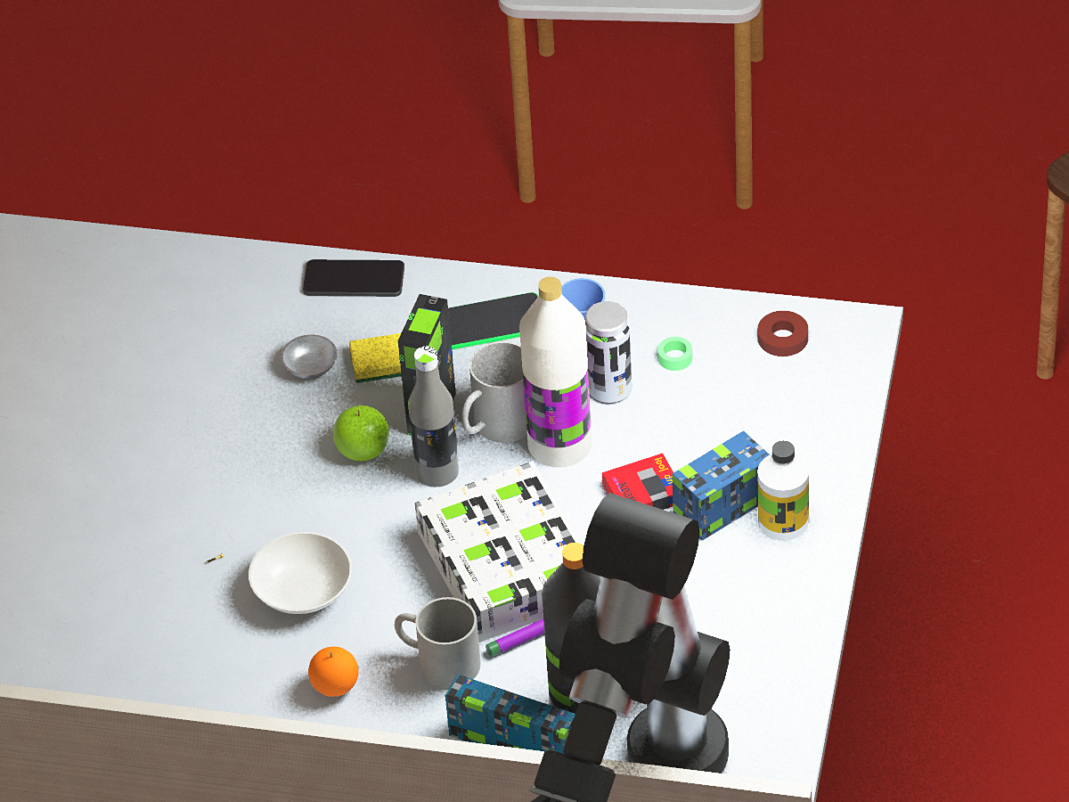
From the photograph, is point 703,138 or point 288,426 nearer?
point 288,426

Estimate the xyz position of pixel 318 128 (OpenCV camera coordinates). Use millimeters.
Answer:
(-387, -487, 7054)

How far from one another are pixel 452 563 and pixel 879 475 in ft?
4.636

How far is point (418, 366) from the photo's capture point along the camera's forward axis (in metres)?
5.215

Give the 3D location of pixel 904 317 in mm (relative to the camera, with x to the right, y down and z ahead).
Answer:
(626, -141, 6665)

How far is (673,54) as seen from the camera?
714.2cm

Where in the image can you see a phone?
(354, 278)

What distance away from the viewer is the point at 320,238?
6863 millimetres

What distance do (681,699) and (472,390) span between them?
2.288 ft

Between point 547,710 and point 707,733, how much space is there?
20.8cm

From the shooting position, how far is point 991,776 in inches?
236.16

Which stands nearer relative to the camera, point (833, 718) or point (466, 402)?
point (466, 402)

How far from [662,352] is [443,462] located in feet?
1.223

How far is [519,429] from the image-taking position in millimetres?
5400

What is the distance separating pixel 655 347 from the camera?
18.115ft

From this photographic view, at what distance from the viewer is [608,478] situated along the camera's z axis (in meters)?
5.323

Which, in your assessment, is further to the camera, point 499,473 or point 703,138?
point 703,138

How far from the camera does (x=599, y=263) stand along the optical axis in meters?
6.788

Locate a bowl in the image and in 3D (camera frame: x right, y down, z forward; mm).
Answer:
[300,572], at (-313, 229, 5264)
